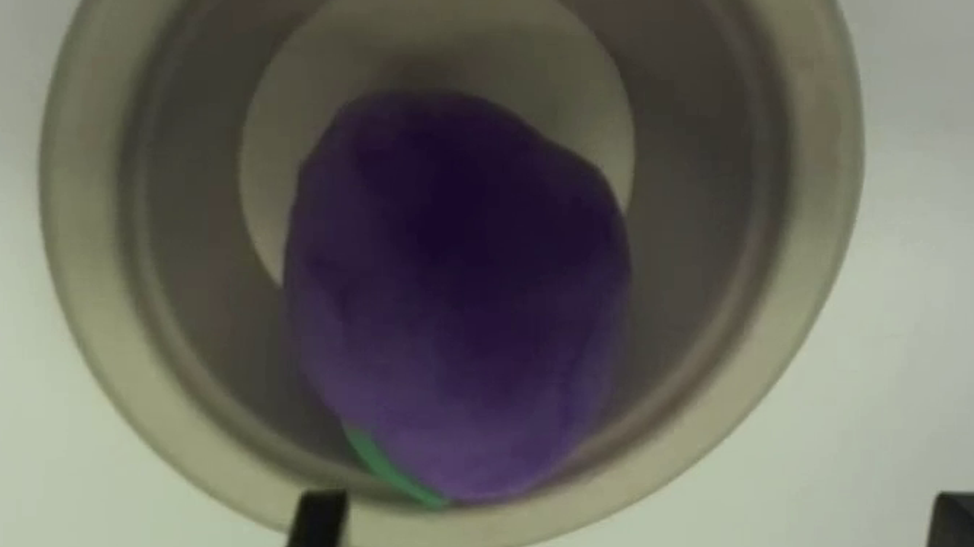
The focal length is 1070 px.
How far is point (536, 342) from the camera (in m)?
0.168
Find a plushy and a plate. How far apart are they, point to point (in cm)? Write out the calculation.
Plushy: at (454, 291), depth ≈ 16.5 cm
Plate: at (818, 163), depth ≈ 21.0 cm
Gap across the image ≈ 7.9 cm
Depth gap = 21.0 - 16.5 = 4.5 cm
Total distance = √(gap across the image² + depth gap²) = √(7.9² + 4.5²) = 9.1 cm
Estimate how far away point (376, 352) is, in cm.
17.0
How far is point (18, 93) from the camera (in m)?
0.224
